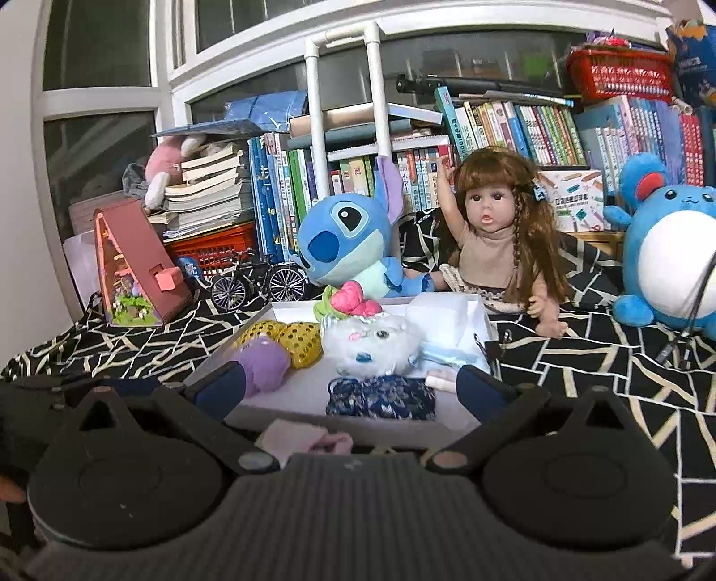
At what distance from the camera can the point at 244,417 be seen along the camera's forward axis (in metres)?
0.272

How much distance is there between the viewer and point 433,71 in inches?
26.05

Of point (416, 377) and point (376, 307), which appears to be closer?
point (416, 377)

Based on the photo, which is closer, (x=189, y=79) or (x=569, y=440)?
(x=569, y=440)

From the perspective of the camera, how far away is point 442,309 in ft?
1.191

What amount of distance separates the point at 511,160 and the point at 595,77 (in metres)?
0.305

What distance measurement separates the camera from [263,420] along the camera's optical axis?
0.267 metres

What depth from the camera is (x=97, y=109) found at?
1.835 feet

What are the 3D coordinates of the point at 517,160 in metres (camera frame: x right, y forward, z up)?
(0.203, 0.358, 0.156)

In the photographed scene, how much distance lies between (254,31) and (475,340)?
845mm

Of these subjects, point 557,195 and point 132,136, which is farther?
point 132,136

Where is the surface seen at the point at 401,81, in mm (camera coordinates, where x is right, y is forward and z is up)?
(86, 525, 376)

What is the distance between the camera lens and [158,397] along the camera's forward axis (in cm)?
8.3

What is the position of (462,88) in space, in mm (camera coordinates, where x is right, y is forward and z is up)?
(182, 472, 333)

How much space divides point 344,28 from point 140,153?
0.652 m

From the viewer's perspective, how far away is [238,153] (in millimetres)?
576

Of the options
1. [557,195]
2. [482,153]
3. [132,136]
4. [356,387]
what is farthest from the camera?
[132,136]

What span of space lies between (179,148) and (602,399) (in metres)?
0.761

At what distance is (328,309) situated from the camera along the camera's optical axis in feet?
1.315

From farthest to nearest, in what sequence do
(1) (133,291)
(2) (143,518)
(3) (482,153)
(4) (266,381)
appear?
(1) (133,291), (3) (482,153), (4) (266,381), (2) (143,518)

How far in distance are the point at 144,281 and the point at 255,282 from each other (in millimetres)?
218

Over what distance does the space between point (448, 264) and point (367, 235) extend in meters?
0.139

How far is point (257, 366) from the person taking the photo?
33.5 centimetres
